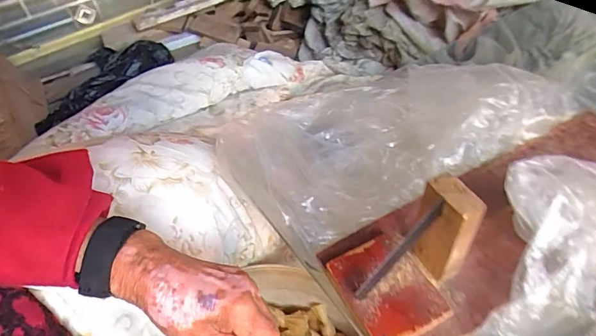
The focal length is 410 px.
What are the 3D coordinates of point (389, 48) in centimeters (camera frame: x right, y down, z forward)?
(27.7, -36.2, 125.1)

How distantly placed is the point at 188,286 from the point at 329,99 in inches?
11.02

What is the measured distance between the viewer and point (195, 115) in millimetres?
888

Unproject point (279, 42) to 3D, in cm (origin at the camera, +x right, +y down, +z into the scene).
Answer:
(-6.3, -42.2, 138.4)

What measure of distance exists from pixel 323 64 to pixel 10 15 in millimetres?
984

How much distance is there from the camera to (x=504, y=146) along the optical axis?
16.83 inches

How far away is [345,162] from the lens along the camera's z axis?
44.4cm

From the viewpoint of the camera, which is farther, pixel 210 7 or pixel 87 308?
pixel 210 7

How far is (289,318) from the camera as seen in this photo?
0.528 meters

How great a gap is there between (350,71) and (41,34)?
1036mm

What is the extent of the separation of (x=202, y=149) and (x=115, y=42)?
1.095 m

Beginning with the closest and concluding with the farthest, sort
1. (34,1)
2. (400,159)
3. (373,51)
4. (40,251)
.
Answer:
(40,251) → (400,159) → (373,51) → (34,1)

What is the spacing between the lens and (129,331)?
37.2cm

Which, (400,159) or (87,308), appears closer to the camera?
(87,308)

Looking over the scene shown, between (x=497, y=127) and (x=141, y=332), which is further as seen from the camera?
(x=497, y=127)

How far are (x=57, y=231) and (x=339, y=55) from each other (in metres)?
1.116

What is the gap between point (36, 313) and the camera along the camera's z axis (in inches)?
12.83

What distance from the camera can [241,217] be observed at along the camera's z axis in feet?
1.575

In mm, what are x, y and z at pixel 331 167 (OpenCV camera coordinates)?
(36, -1, 440)

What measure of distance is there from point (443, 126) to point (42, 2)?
62.08 inches

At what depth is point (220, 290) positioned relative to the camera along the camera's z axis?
308 mm

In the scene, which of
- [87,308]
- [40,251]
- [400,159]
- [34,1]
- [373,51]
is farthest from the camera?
[34,1]

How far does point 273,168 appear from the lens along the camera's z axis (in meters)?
0.433
